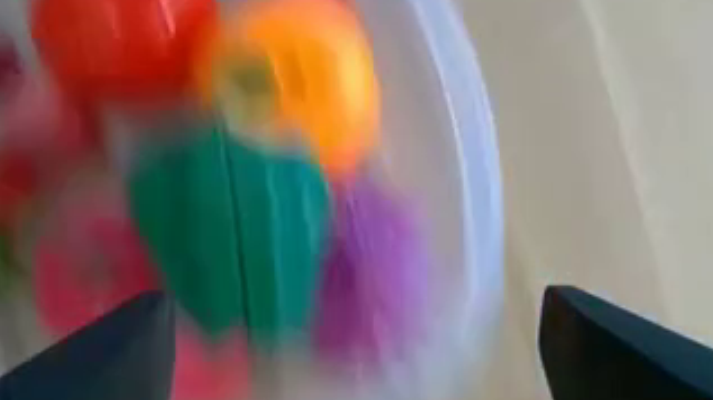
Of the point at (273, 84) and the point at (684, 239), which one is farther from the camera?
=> point at (684, 239)
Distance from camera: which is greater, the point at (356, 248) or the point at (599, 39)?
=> point at (599, 39)
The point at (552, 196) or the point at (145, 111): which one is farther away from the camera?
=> point at (552, 196)
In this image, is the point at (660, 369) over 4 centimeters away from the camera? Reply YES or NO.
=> YES.
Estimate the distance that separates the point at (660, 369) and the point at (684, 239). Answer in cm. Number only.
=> 18.9
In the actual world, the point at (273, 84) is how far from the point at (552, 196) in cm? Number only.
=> 11.0
